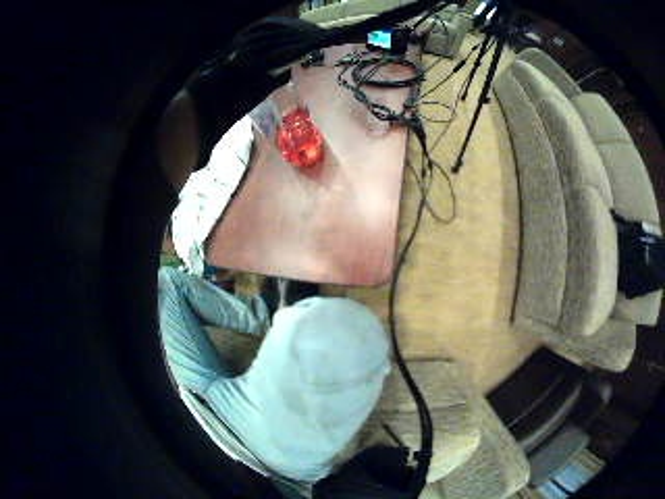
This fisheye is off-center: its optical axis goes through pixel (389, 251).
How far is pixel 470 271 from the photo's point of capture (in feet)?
2.293

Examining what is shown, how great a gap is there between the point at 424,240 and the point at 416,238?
3.7cm

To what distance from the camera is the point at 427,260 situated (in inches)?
27.93

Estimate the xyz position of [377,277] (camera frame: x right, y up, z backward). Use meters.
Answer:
(-0.018, -0.037, -0.242)

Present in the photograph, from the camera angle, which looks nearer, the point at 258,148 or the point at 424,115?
the point at 258,148

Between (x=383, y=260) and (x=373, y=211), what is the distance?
0.074m

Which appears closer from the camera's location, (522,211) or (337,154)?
(337,154)

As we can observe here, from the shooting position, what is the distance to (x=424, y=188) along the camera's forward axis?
2.383 ft

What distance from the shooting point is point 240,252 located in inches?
8.79

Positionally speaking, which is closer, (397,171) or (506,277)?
(397,171)

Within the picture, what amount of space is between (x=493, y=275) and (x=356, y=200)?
0.727 metres

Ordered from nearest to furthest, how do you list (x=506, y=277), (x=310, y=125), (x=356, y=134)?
1. (x=310, y=125)
2. (x=356, y=134)
3. (x=506, y=277)

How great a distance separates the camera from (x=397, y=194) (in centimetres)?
24.8

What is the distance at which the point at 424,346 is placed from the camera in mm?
690

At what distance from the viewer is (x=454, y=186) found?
71.8 centimetres

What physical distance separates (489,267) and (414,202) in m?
0.455

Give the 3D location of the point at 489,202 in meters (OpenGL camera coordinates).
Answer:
(0.482, 0.237, -0.713)

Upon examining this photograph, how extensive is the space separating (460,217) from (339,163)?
0.612 meters

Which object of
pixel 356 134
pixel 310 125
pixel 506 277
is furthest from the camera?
pixel 506 277

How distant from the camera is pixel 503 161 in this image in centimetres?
72.6

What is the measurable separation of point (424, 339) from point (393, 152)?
731 millimetres

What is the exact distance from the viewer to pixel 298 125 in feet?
0.532

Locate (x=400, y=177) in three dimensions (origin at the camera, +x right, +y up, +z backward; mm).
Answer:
(16, 114, -248)
